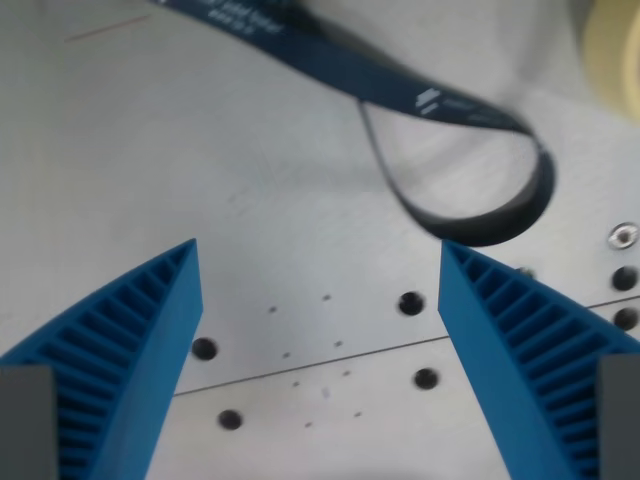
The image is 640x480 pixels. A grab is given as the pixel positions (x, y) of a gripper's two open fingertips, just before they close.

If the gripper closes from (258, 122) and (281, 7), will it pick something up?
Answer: No

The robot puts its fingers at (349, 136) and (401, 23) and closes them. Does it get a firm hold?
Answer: Yes

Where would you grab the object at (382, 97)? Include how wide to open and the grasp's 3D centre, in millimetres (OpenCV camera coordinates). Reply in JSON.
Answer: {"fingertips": [[387, 128], [421, 56]], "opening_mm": 43, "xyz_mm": [45, -86, 341]}

